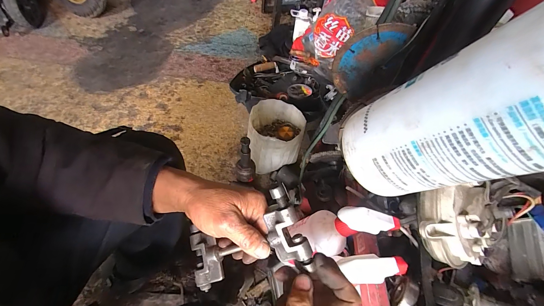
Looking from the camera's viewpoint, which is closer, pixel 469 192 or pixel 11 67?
pixel 469 192

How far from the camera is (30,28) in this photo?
128.0 centimetres

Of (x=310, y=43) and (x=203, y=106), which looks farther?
(x=310, y=43)

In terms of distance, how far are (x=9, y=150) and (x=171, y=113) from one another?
840mm

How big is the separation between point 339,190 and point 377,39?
27.4 cm

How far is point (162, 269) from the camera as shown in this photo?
0.688 m

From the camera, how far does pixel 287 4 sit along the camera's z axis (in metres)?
1.791

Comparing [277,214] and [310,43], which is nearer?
[277,214]

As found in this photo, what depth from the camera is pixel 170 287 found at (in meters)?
0.655

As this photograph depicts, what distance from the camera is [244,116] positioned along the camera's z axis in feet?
3.502

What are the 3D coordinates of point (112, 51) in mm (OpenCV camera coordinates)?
(-840, -535, 1274)

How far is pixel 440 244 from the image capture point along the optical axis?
0.278 meters

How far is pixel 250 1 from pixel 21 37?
53.29 inches

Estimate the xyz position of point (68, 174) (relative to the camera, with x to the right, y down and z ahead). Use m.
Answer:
(-0.222, 0.023, 0.264)

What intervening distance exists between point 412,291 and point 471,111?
0.277m

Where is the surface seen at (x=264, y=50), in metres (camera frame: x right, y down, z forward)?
(-0.041, -0.584, 1.371)

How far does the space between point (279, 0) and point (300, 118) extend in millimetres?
1276

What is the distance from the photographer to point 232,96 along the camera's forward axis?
1.140 metres

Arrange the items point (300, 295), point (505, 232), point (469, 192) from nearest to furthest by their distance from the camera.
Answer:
point (300, 295), point (469, 192), point (505, 232)

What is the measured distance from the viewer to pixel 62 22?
1.405 meters

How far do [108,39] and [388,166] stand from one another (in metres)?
1.659

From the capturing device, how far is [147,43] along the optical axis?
1.369 meters

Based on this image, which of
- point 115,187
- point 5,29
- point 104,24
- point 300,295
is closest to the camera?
point 300,295
